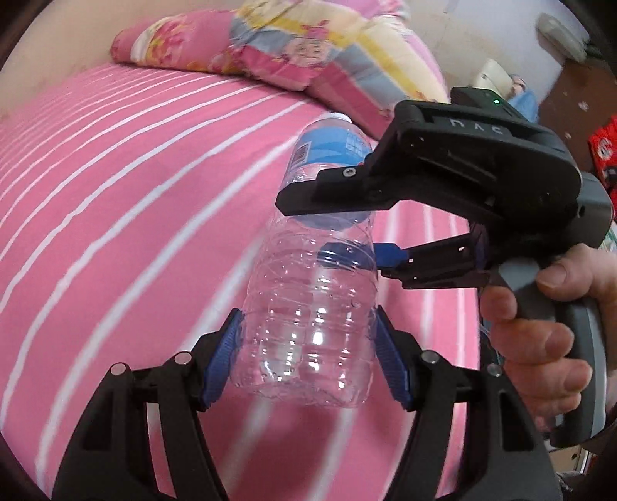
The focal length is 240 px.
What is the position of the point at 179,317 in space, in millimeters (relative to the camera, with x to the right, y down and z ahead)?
(-93, 49, 152)

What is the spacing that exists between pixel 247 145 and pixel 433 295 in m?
0.320

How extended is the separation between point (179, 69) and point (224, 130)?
1.508 feet

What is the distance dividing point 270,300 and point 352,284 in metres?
0.040

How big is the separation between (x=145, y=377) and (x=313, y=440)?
5.01 inches

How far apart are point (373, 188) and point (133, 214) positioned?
0.215 meters

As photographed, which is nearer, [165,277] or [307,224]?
[307,224]

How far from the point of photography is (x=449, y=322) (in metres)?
0.239

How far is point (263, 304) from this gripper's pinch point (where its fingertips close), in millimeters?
31

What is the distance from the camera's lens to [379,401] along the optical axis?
16.2cm

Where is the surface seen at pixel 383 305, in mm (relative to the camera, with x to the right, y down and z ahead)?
(77, 54, 225)

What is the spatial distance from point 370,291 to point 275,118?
0.406m

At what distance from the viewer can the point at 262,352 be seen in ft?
0.312

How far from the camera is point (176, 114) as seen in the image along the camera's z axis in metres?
0.311

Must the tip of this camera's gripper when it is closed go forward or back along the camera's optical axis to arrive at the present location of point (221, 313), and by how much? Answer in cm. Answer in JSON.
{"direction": "forward", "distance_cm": 3.7}

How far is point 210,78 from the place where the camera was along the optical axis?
465mm

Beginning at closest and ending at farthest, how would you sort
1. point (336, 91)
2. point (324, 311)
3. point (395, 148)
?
point (395, 148), point (324, 311), point (336, 91)

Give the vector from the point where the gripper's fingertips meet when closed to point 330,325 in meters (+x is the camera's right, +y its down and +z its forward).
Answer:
(0.011, -0.002, -0.030)

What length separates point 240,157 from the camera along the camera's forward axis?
288 mm

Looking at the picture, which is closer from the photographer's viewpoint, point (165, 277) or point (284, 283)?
point (284, 283)

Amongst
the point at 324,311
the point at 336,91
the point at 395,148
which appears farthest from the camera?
the point at 336,91

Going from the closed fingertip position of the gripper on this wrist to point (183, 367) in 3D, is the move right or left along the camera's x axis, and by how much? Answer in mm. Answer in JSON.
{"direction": "left", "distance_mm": 44}

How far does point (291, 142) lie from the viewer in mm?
356

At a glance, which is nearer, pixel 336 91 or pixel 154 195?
pixel 154 195

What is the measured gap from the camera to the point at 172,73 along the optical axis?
452 millimetres

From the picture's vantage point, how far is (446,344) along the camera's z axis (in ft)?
0.717

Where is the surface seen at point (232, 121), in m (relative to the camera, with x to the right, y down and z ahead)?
(-0.124, -0.217, 0.342)
